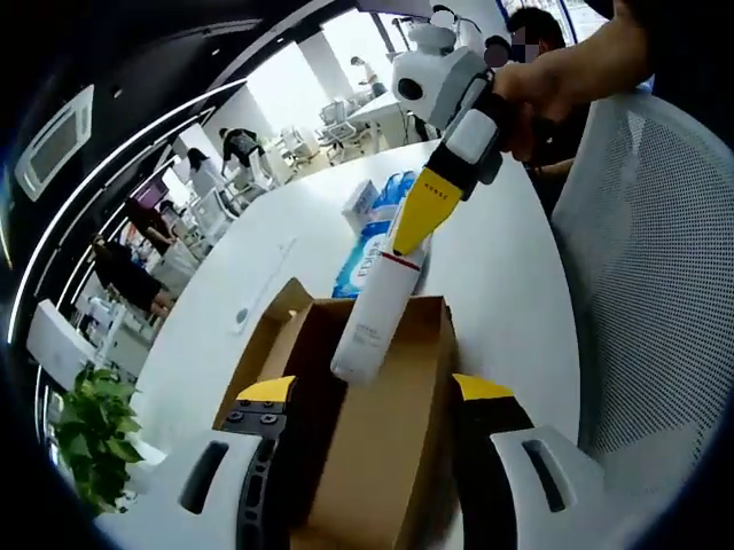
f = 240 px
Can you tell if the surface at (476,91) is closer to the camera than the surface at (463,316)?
yes
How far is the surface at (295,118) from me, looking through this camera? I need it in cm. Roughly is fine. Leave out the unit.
436
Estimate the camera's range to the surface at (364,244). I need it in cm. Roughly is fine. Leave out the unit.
41
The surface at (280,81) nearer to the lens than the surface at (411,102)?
no
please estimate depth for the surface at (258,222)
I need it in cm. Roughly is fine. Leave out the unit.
83
